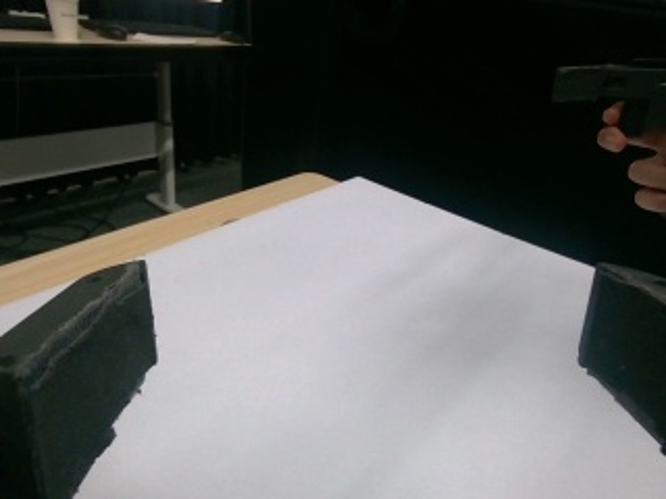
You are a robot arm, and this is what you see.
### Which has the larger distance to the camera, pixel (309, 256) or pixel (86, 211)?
pixel (86, 211)

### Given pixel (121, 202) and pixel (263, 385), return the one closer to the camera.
pixel (263, 385)

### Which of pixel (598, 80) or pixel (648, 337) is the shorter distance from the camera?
pixel (648, 337)

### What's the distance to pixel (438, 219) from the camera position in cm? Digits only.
65.1

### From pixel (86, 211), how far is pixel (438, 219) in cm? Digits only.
178.9

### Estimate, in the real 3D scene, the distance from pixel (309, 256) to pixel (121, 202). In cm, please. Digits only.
181.0

